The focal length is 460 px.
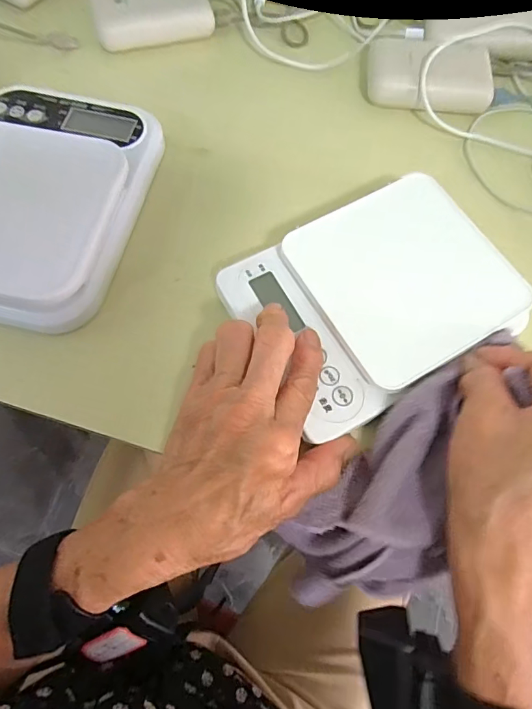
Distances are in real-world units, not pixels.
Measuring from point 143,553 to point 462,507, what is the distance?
163 mm

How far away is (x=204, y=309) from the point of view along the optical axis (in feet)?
1.064

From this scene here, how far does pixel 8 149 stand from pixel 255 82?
21.2 cm

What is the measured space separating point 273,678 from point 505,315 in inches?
14.99

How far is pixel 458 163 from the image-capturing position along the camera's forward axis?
0.376 m

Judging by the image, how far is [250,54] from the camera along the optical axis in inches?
16.35

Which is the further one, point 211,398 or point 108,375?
point 108,375

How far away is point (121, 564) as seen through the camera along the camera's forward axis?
23.7 centimetres

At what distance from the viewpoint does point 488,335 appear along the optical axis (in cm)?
28.2

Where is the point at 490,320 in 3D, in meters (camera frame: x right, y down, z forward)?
(0.140, -0.021, 0.286)

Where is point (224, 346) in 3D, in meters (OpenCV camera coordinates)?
(-0.023, -0.005, 0.256)

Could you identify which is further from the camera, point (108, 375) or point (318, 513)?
point (108, 375)

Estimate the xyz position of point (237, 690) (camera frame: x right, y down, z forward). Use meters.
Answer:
(-0.023, 0.264, 0.359)

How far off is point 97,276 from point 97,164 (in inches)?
3.22

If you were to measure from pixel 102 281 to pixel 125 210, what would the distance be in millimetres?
57

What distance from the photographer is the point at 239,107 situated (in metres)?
0.389

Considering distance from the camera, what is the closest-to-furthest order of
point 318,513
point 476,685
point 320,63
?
point 476,685
point 318,513
point 320,63

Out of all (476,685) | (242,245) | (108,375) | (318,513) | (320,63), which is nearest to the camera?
(476,685)

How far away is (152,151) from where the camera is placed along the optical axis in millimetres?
356

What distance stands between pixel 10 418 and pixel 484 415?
1.053m

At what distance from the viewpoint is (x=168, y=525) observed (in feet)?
0.776

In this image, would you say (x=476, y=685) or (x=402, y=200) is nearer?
(x=476, y=685)

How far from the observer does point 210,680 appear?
0.360m
